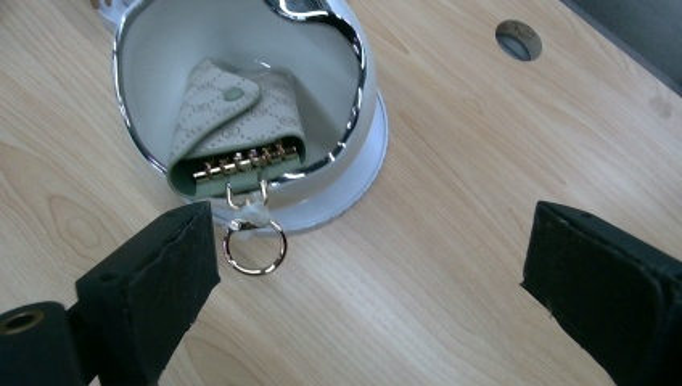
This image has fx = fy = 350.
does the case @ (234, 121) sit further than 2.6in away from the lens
Yes
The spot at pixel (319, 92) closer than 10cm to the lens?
No
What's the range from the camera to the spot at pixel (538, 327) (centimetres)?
Close to 24.8cm.
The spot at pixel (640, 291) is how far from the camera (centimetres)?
It's 6.0cm away.
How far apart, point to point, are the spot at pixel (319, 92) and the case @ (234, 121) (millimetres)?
It comes to 71mm.
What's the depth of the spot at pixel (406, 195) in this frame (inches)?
It's 10.4in away.
